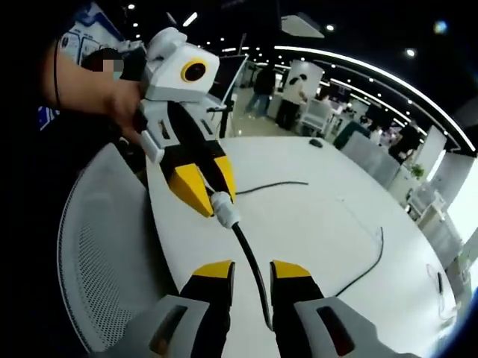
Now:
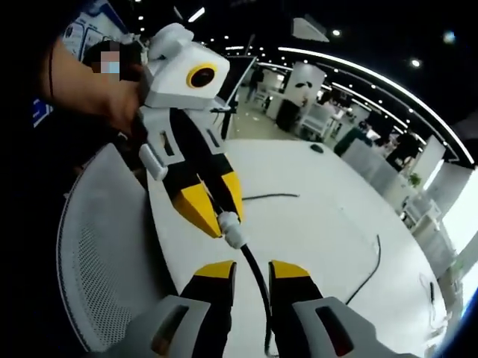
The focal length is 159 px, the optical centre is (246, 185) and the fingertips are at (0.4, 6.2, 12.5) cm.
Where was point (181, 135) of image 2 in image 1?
[178, 124]
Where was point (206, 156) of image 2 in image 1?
[200, 142]
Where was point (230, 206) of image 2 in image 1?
[222, 187]
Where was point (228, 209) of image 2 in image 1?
[220, 190]
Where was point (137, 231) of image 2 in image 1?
[138, 231]
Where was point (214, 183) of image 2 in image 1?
[207, 166]
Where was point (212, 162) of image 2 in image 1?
[205, 147]
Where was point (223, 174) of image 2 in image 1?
[216, 157]
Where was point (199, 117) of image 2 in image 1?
[193, 109]
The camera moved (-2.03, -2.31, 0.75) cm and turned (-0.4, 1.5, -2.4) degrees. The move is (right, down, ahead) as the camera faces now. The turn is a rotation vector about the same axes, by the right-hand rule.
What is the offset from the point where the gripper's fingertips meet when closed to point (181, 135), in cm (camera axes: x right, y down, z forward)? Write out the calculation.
Match in image 1: (178, 124)
Lens distortion: too large to triangulate
Estimated depth ≈ 14.7 cm
Right of the camera ≈ -6.6 cm
Down from the camera ≈ -5.2 cm
From the fingertips = (right, down, depth) − fingertips = (-6.6, -5.2, 14.7) − (0.4, 6.2, 12.5) = (-7.0, -11.4, 2.2) cm
Between the fingers? no
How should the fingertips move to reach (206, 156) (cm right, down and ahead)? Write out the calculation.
Match in image 1: (200, 142)
Lens distortion: too large to triangulate
Estimated depth ≈ 14.4 cm
Right of the camera = (x − centre x) × depth ÷ focal length = (206 − 246) × 14.4 ÷ 159 = -3.6 cm
Down from the camera = (y − centre y) × depth ÷ focal length = (156 − 185) × 14.4 ÷ 159 = -2.6 cm
From the fingertips = (right, down, depth) − fingertips = (-3.6, -2.6, 14.4) − (0.4, 6.2, 12.5) = (-4.0, -8.8, 1.9) cm
Between the fingers? no
